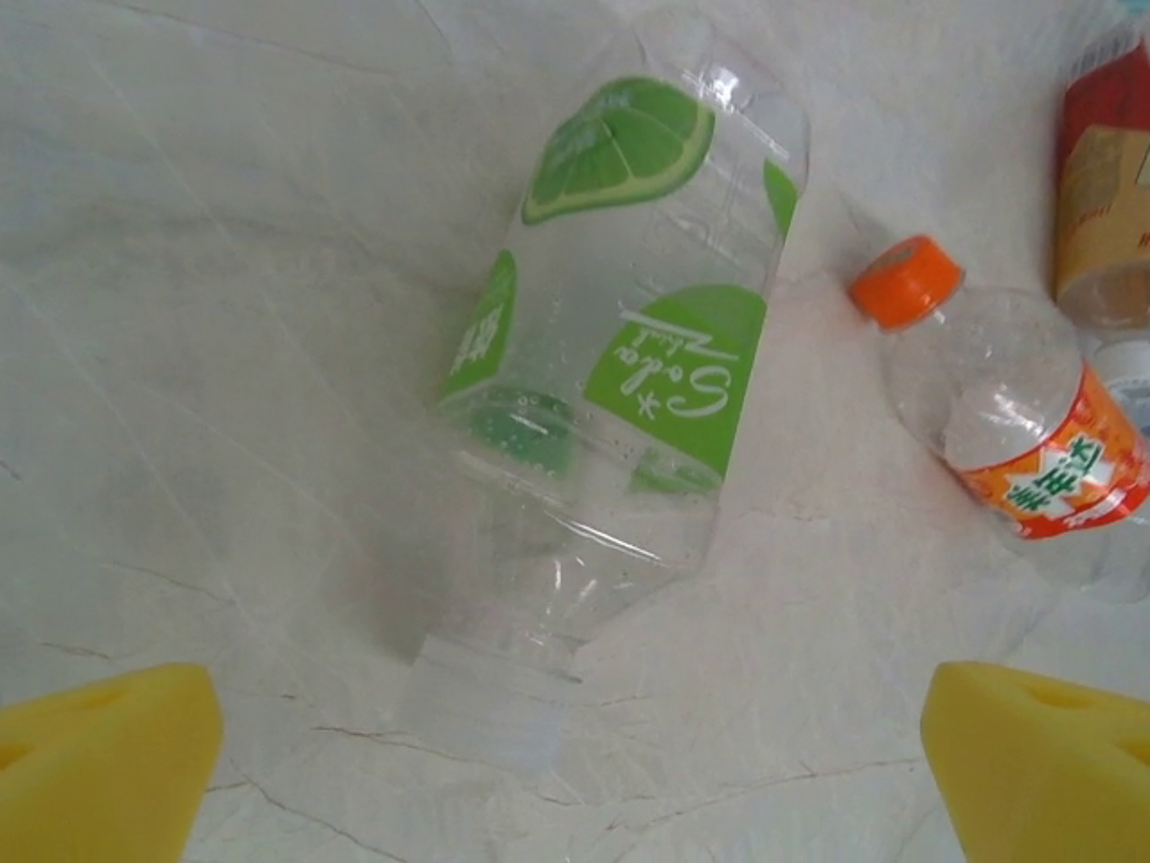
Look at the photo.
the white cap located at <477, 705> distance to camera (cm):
12.6
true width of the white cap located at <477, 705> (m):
0.018
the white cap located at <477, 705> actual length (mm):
31
